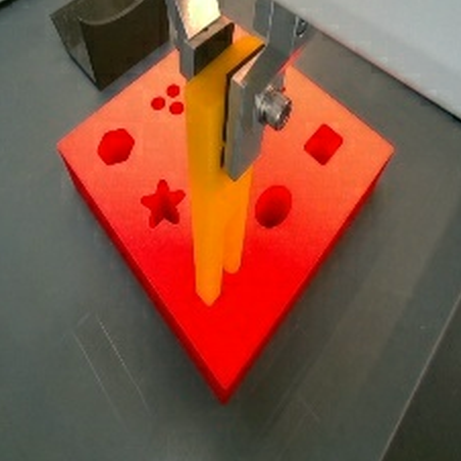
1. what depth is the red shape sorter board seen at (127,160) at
332 millimetres
